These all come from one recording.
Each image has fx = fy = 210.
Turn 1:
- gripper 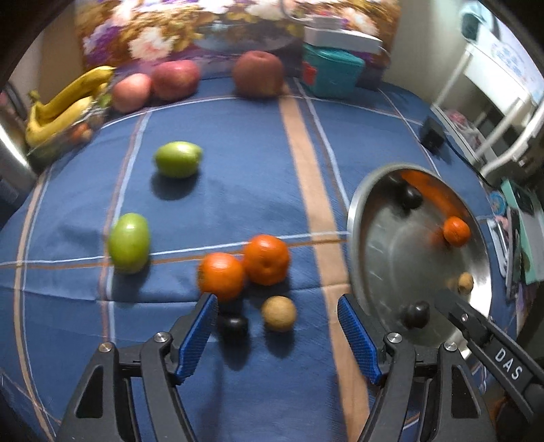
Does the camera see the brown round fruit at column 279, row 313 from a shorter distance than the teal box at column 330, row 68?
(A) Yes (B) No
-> (A)
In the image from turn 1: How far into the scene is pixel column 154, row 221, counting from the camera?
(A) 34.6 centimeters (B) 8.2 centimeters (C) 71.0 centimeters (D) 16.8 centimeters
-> (D)
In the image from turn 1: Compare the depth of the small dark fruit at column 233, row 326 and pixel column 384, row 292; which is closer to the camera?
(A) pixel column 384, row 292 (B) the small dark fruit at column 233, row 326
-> (B)
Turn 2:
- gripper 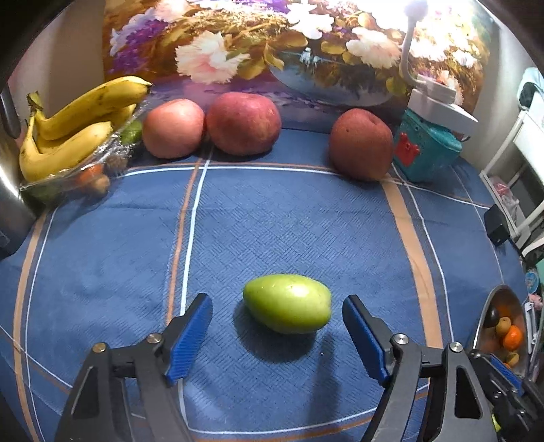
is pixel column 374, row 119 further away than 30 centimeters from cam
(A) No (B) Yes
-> (A)
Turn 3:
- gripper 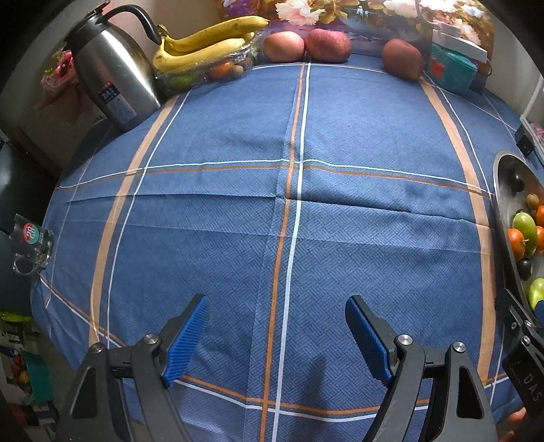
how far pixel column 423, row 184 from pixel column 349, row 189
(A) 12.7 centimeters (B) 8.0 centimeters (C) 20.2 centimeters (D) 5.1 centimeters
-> (B)
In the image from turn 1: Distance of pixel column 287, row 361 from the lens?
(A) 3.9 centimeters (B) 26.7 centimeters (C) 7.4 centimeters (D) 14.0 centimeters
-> (D)
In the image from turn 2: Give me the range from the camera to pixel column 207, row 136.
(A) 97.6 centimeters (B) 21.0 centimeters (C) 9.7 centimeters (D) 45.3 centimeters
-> (B)
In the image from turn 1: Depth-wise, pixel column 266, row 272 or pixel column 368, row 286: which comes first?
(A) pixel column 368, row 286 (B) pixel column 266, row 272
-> (B)
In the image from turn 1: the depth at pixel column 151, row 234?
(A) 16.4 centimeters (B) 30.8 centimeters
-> (A)
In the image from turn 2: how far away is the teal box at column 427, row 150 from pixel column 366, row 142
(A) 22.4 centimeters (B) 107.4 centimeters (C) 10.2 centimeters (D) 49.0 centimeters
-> (C)
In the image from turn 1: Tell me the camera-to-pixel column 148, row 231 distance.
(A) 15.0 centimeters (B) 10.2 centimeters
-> (A)
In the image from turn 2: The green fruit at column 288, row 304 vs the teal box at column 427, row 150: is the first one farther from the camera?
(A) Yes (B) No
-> (B)
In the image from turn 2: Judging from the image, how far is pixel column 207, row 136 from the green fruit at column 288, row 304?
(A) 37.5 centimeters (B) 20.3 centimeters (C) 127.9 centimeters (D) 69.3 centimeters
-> (B)
